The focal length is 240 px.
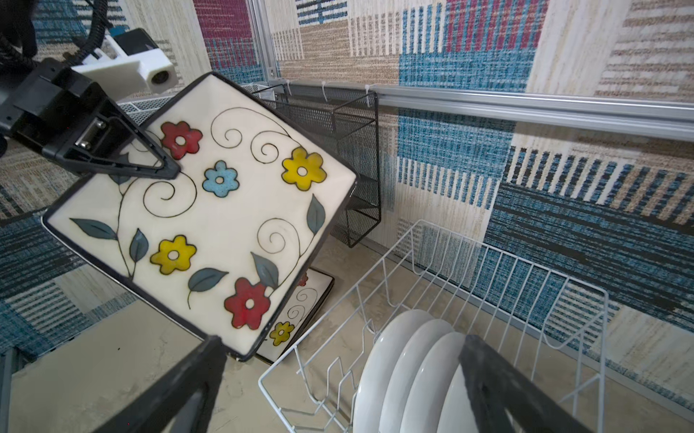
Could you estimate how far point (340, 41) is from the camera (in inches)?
21.05

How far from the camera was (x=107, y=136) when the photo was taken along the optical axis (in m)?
0.224

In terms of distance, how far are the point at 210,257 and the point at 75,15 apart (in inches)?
22.44

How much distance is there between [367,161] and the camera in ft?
2.073

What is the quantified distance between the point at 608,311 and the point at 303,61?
789 mm

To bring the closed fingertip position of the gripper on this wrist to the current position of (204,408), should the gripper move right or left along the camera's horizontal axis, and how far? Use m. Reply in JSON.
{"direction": "left", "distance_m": 0.048}

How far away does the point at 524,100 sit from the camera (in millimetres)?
327

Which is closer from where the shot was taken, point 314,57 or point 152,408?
point 152,408

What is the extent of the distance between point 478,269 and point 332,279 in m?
0.328

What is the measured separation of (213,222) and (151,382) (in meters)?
0.411

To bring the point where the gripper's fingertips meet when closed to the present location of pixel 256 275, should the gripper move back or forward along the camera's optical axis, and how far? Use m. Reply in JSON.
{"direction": "forward", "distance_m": 0.153}

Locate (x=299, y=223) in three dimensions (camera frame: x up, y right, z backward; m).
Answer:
(-0.009, -0.049, -0.273)

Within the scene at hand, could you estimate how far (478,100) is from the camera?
0.363m

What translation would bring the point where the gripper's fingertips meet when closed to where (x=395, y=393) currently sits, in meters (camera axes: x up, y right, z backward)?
(-0.121, 0.053, -0.156)

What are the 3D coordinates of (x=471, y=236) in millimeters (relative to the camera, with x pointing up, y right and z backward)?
(-45, 275, -523)

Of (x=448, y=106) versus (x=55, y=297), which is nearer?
(x=448, y=106)

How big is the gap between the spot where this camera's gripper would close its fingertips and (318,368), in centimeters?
41.9

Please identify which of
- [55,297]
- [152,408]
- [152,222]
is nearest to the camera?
[152,408]

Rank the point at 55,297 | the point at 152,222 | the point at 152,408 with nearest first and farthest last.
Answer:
the point at 152,408 < the point at 152,222 < the point at 55,297

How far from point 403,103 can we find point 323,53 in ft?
0.872

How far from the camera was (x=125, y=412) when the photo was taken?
0.061 meters

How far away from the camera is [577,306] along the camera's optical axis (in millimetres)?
435

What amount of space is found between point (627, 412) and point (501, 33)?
0.562 m

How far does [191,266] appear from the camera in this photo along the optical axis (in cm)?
23.4

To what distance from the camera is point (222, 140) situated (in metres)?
0.271

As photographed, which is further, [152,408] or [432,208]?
[432,208]

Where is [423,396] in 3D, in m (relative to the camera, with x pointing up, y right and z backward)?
(-0.170, 0.080, -0.243)
